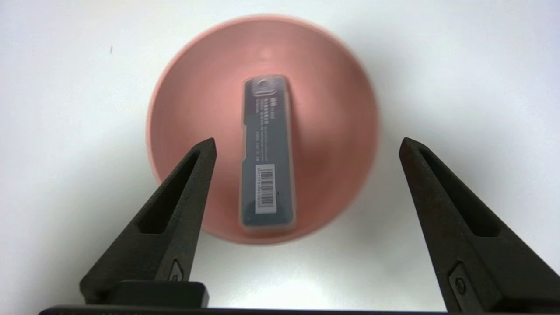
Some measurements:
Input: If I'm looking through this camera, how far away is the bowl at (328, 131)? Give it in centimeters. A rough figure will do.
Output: approximately 24 centimeters
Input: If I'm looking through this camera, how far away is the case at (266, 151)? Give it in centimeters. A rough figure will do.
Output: approximately 20 centimeters
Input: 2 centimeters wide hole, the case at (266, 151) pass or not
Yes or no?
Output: no
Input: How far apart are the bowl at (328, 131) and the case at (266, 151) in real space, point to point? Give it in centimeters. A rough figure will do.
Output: approximately 7 centimeters
